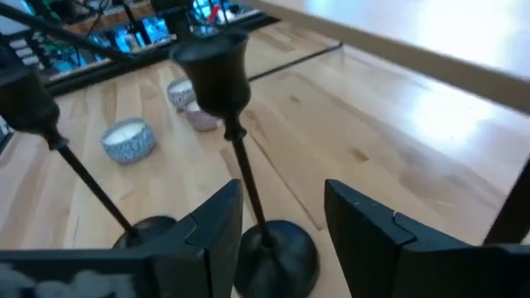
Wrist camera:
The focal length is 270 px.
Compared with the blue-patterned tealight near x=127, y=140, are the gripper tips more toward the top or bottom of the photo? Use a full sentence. The gripper tips are nearer the bottom of the photo than the blue-patterned tealight near x=127, y=140.
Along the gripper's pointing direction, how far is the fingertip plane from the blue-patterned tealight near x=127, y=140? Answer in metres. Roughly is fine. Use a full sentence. The gripper's remaining advance to be level with the blue-patterned tealight near x=127, y=140 is 0.21 metres.
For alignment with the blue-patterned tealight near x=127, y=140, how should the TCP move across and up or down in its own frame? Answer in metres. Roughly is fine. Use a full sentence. In gripper coordinates, pointing the fingers straight at the blue-patterned tealight near x=127, y=140 calls for a shift of 0.17 metres to the left and 0.05 metres down.
